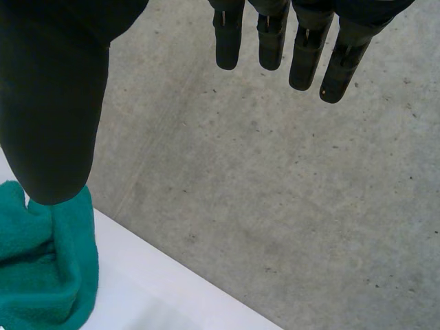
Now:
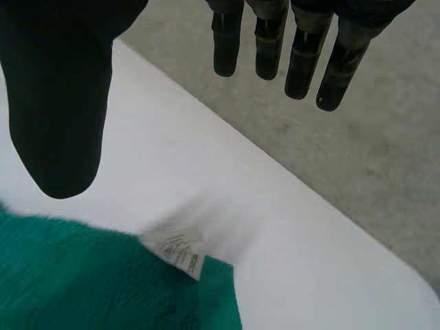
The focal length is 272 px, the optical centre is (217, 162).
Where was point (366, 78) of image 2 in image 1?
[250, 193]
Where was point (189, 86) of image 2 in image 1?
[99, 205]
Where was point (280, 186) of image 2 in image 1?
[194, 298]
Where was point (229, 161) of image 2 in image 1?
[143, 283]
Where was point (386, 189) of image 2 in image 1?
[282, 282]
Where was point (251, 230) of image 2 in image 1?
out of view
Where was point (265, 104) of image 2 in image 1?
[173, 218]
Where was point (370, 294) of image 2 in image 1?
out of view
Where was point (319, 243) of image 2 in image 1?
out of view
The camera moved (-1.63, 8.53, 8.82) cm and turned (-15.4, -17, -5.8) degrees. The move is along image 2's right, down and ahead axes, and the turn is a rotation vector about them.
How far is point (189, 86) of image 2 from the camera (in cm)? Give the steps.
In image 1: (99, 205)
Lens distortion: small
With the camera's turn undone = (99, 205) rotated by (15.4, 17, 5.8) degrees = (187, 123)
Parallax in y = 123 - 86 = 37 px
Pixels from centre = 123 - 162 = -39 px
Depth = (focal length * move down - pixels from centre * move ahead) / parallax = (272 * 8.53 - (-39) * 8.82) / 37 = (2320.16 - (-343.98)) / 37 = 2664.14 / 37 = 72.0 cm
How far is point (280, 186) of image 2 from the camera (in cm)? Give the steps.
In image 1: (194, 298)
Lens distortion: small
With the camera's turn undone = (194, 298) rotated by (15.4, 17, 5.8) degrees = (265, 218)
Parallax in y = 218 - 186 = 32 px
Pixels from centre = 218 - 162 = 56 px
Depth = (focal length * move down - pixels from centre * move ahead) / parallax = (272 * 8.53 - 56 * 8.82) / 32 = (2320.16 - 493.92) / 32 = 1826.24 / 32 = 57.1 cm
